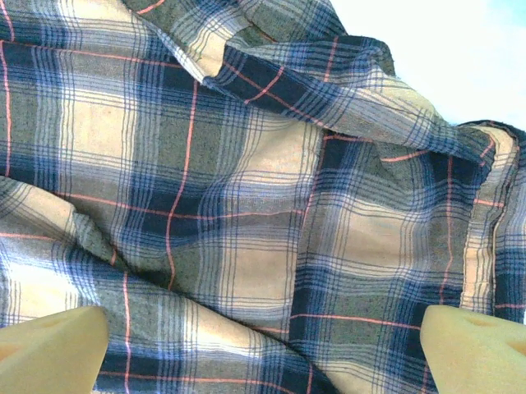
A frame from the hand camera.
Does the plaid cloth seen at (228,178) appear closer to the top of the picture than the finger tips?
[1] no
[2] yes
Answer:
2
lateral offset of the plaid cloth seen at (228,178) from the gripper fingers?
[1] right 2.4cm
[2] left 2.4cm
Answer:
2
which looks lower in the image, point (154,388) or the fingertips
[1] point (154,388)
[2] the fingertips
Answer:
1
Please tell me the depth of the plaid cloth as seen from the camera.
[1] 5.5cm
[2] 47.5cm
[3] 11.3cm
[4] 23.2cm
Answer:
4
